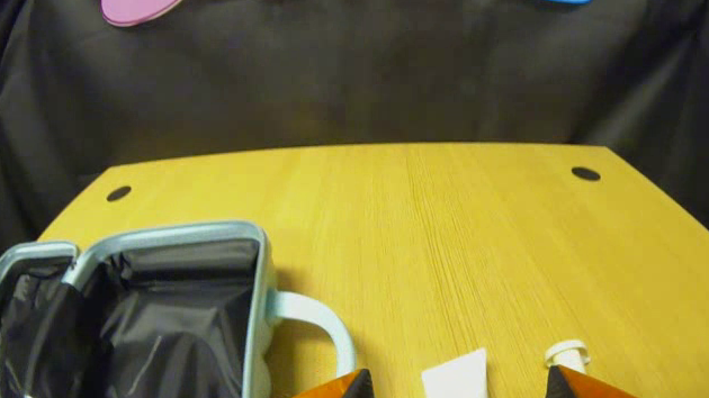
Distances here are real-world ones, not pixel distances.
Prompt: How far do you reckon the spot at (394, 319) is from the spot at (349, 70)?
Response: 50.4 cm

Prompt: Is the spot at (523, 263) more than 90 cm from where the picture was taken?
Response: No

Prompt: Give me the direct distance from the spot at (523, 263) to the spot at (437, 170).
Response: 26.2 cm

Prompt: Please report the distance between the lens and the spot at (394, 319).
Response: 31.3 cm

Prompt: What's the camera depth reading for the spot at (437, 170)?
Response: 57.6 cm

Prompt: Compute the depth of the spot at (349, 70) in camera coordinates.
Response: 62.7 cm

